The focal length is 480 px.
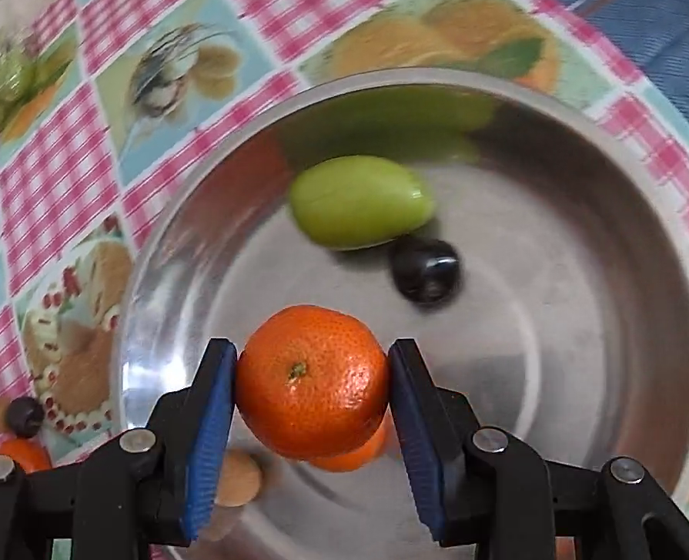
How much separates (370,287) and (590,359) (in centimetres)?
9.2

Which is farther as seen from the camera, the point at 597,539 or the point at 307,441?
the point at 307,441

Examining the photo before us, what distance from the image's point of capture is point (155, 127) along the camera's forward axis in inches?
10.02

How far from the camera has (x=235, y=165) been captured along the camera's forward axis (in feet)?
0.633

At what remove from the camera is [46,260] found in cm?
26.3

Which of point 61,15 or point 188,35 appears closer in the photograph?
point 188,35

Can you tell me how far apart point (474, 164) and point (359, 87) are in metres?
0.056

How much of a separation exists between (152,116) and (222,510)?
0.731 feet

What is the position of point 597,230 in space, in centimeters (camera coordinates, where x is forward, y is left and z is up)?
(15.7, -9.4, 1.6)

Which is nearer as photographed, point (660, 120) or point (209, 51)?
point (660, 120)

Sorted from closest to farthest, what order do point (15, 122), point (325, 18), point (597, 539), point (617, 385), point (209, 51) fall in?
point (597, 539), point (617, 385), point (325, 18), point (209, 51), point (15, 122)

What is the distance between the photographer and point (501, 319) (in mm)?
172

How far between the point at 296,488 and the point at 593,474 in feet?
0.442

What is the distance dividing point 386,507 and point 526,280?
0.102 meters

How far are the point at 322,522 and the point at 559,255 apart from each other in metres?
0.140

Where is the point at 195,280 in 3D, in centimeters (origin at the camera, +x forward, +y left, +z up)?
(20.6, 6.7, -0.1)

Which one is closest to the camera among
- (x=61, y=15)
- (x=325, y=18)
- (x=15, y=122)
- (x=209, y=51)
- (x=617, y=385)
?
(x=617, y=385)

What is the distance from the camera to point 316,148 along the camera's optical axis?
0.195m

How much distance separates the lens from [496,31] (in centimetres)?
19.5

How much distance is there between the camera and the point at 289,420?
0.104m

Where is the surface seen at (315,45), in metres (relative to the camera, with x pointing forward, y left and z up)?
(0.227, 0.014, 0.124)

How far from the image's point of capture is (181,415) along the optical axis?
0.284 ft

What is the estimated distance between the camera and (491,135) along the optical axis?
17.0 cm
